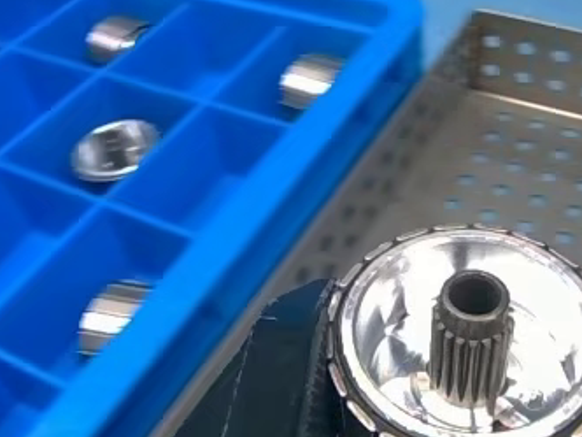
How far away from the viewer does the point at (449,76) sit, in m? 0.31 m.
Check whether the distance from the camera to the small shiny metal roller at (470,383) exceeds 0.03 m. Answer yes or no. Yes.
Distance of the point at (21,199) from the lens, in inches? 11 in.
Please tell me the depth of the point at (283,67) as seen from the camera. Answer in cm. 31 cm.
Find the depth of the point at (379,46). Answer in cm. 28 cm.
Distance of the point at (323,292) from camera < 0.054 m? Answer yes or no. No.
